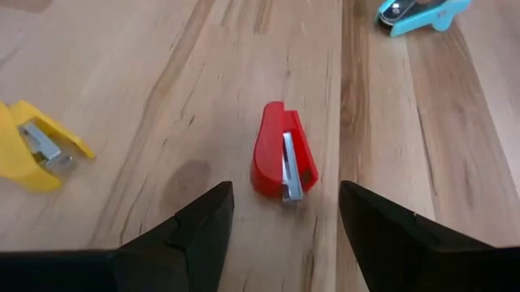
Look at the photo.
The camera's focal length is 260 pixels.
**If this picture were rotated 180 degrees, would the yellow stapler at <36, 146> end up to the right or left of the red stapler at <282, 163>?
Options: left | right**
right

**Sweeping the yellow stapler at <36, 146> farther from the red stapler at <282, 163>: fingers go on which side of the yellow stapler at <36, 146>, left or right, in the camera view?
Options: right | left**
right

